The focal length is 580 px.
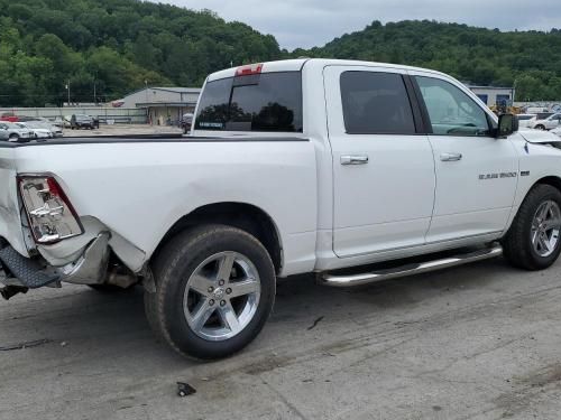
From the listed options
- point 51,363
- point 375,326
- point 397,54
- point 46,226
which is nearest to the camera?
point 46,226

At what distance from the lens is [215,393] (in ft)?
11.0

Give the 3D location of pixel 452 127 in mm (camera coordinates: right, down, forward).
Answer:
(1456, -703, 4942)

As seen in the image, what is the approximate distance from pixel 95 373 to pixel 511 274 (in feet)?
13.4

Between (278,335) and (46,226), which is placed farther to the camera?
(278,335)

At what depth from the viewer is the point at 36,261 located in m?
3.45

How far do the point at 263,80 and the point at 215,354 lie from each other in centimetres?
215

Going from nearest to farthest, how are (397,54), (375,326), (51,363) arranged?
1. (51,363)
2. (375,326)
3. (397,54)

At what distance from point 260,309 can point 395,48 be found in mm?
74718

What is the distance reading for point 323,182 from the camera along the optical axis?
4.03 metres

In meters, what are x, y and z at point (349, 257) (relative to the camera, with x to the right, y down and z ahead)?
(0.51, 0.35, 4.26)

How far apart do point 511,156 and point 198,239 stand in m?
3.28

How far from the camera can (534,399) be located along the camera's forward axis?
10.9 ft

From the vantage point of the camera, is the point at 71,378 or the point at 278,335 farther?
the point at 278,335

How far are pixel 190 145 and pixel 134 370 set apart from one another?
4.85 ft

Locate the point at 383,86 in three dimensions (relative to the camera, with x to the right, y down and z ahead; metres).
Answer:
(0.81, -0.97, 4.57)

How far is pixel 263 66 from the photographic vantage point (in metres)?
4.58

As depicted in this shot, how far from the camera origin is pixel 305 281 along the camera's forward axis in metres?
5.52

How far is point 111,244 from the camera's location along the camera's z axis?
3.23 meters

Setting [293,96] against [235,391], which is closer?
[235,391]

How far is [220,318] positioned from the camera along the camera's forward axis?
12.3ft

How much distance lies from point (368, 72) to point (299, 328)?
2.04 m

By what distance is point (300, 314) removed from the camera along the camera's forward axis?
466cm
